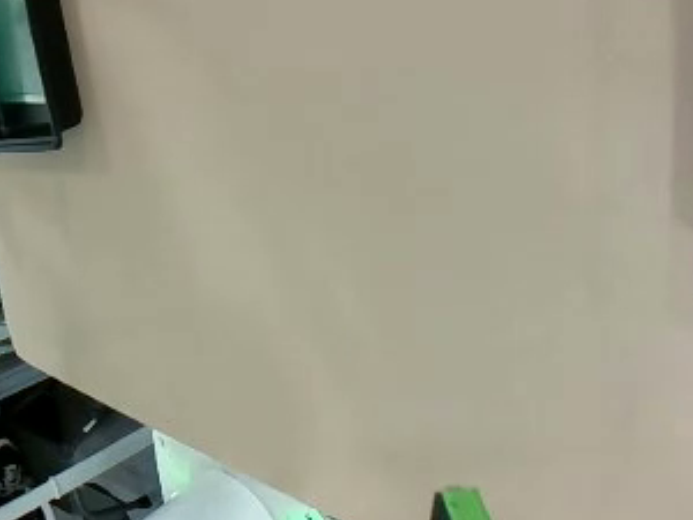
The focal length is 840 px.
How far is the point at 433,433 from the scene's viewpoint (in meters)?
0.417

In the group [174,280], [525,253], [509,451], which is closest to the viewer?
[525,253]

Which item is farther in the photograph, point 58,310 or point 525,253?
point 58,310

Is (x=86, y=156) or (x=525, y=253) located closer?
(x=525, y=253)

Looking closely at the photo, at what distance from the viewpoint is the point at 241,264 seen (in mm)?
470

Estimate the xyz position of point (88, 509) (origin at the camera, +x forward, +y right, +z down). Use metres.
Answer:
(2.502, -0.817, 0.816)

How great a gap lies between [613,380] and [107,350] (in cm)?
39.6

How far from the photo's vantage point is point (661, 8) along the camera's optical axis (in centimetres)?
27.8

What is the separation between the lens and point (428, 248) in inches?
15.07

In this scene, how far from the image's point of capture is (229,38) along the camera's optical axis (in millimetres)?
418

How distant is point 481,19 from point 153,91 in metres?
0.221

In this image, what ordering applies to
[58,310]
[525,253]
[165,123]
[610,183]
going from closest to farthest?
[610,183] < [525,253] < [165,123] < [58,310]

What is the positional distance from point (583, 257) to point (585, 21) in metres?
0.095

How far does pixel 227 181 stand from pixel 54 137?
0.439 ft

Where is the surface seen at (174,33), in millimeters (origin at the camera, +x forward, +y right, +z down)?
(442, -93, -127)

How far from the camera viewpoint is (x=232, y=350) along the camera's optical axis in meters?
0.502

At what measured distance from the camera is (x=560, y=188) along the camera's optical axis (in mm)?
331

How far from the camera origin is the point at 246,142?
43.7cm

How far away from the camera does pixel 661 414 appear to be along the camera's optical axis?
33.0 centimetres

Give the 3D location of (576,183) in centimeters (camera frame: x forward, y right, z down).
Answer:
(32.5, 9.3, -3.0)

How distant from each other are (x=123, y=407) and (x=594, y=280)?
1.333ft

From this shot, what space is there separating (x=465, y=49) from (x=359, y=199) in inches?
3.80

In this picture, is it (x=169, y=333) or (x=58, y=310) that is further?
(x=58, y=310)
